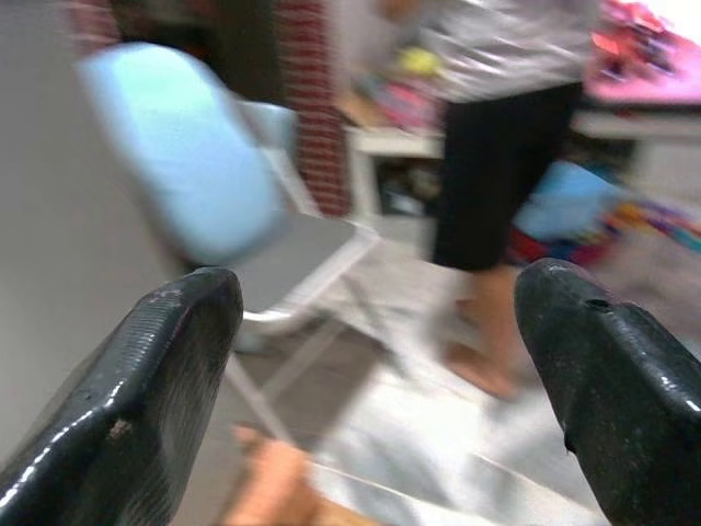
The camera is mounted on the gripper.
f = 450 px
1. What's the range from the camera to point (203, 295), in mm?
That's 79 millimetres.
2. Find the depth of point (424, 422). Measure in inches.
Around 42.0 inches.
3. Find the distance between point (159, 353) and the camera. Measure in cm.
Looks like 6.3 centimetres.
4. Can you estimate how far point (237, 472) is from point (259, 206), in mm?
Best guess: 528 millimetres.
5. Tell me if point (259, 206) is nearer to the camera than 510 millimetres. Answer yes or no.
No.
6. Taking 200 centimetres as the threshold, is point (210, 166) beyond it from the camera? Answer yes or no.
No.
